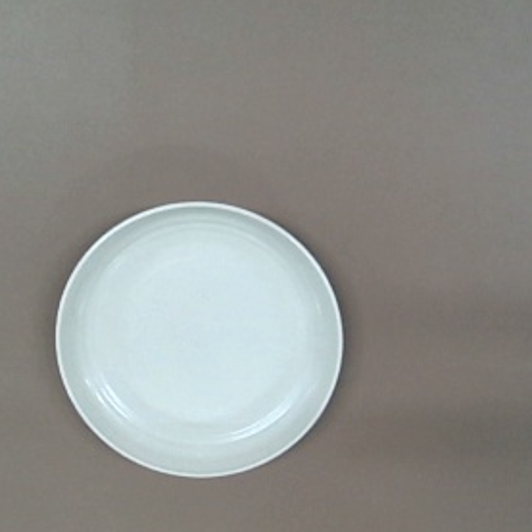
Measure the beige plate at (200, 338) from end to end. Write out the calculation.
Physical span ≈ 20.1 cm
Edge pixels: (56, 339), (344, 339)
Span in the image = 344 - 56 = 288 px
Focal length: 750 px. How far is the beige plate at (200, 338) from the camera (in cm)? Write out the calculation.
Depth = focal length × physical span / span in the image = 750 × 20.1 / 288 = 52.3 cm
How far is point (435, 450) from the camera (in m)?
0.562
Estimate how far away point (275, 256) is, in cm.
51.5
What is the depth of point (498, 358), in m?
0.544
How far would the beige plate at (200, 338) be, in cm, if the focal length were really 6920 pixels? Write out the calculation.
Depth = focal length × physical span / span in the image = 6920 × 20.1 / 288 = 483.0 cm
